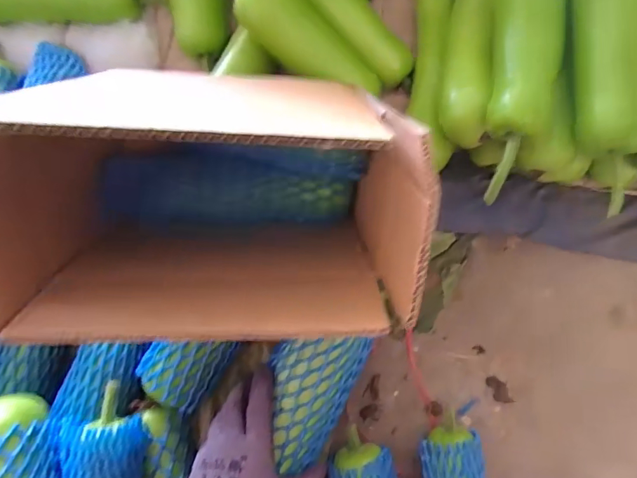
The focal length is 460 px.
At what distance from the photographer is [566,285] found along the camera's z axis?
0.51 metres

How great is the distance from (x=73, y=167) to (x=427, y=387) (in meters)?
0.41

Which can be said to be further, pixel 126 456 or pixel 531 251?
pixel 531 251

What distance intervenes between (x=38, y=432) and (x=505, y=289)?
1.581 ft

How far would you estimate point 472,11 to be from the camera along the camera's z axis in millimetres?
457

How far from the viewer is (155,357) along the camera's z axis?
0.47m

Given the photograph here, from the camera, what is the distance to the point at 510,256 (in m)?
0.52

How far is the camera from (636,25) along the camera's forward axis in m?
0.36

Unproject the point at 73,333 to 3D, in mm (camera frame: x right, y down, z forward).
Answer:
(-178, 69, 364)

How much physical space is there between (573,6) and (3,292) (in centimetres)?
51.9

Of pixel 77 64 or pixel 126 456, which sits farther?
pixel 77 64

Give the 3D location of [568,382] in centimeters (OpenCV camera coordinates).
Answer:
(28.4, 16.1, 49.8)

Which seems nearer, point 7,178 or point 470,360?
point 7,178

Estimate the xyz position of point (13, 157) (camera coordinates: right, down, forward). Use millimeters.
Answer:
(-208, -58, 336)

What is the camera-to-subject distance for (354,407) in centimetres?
51.2

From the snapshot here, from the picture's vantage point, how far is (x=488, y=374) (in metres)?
0.51

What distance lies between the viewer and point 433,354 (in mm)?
514

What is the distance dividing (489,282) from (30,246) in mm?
443

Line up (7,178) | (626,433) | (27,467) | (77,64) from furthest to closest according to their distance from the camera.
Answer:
(77,64)
(626,433)
(27,467)
(7,178)

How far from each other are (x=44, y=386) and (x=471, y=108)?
523 mm

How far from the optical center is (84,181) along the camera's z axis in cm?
41.0

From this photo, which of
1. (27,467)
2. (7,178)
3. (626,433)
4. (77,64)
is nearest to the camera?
(7,178)

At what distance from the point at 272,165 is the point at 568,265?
1.171ft
